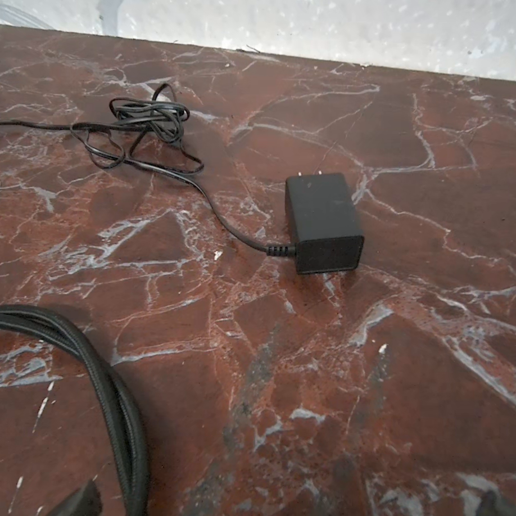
1. In the picture, would the black power adapter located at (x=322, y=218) be moved right or left to get to the black power lead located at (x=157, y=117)?
left
2. What vertical direction in the picture is the black power adapter from the black power lead, up or down?
down
3. Check this for me: is the black power adapter wider than 0.05 metres? (yes/no)
no
